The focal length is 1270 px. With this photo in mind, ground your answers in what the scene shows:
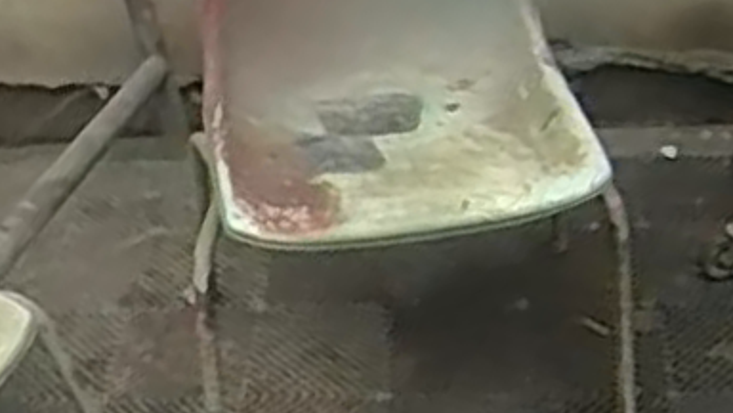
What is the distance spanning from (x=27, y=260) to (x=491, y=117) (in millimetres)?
867

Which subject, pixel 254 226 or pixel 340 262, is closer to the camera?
pixel 254 226

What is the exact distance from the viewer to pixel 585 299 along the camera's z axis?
5.890 feet

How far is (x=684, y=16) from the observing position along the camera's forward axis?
2581 millimetres

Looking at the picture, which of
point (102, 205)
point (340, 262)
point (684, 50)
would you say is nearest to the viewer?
point (340, 262)

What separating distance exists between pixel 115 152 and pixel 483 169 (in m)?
1.016

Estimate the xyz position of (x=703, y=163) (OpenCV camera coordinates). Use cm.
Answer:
(57.4, -7.3, 213.9)

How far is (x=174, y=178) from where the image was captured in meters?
2.170

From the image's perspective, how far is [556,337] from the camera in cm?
180.0

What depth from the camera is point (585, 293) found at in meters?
1.796

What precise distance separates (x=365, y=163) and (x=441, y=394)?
0.391 meters

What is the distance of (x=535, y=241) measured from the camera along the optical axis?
1.832 m

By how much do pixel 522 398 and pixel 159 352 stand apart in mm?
532

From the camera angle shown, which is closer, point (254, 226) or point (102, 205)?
point (254, 226)

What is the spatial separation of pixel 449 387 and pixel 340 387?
0.153 meters

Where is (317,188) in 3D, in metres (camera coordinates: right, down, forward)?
(-0.055, -0.020, 1.450)

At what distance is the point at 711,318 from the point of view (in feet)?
5.987

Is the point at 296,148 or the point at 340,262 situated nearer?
the point at 296,148

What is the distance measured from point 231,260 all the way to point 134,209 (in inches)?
11.41

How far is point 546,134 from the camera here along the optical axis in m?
1.501

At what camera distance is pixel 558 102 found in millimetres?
1529

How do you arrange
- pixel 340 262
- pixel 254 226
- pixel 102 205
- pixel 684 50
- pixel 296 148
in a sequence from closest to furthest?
pixel 254 226, pixel 296 148, pixel 340 262, pixel 102 205, pixel 684 50

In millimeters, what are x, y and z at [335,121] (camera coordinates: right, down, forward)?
(-41, -112, 1690)
